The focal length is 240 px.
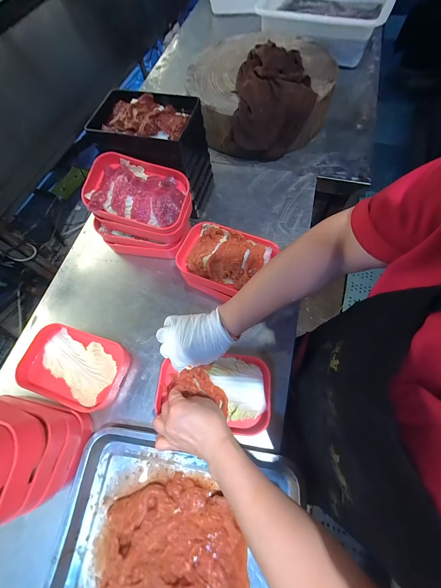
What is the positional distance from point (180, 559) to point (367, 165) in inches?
34.87

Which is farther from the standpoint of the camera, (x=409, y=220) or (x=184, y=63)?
(x=184, y=63)

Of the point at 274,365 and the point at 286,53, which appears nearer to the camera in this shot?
the point at 274,365

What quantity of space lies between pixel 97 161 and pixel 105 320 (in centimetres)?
31.1

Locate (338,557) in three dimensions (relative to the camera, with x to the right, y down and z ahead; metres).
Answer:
(0.112, 0.251, 0.227)

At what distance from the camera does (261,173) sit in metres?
0.625

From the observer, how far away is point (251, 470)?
0.278 meters

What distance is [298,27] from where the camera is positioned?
0.687 meters

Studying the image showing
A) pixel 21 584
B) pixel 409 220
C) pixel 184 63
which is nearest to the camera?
pixel 409 220

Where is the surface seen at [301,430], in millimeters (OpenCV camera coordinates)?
(129, 216, 377)

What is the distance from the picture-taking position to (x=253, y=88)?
22.25 inches

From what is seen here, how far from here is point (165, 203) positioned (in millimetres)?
436

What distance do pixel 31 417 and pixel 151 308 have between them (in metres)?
0.253

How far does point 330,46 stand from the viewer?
0.688 meters

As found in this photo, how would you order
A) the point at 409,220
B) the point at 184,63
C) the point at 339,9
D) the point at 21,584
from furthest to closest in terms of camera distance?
the point at 184,63, the point at 339,9, the point at 21,584, the point at 409,220

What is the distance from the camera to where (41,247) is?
1240 millimetres

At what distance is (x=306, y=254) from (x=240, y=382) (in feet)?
0.761

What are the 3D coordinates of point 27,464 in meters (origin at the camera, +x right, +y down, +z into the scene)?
(-0.234, 0.206, 0.288)

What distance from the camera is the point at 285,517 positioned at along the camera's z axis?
0.243 meters

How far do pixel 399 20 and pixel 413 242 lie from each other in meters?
2.398

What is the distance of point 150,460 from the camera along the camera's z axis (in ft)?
1.279

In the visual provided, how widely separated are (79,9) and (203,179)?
1246 millimetres

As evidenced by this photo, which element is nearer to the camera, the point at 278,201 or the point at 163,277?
the point at 163,277
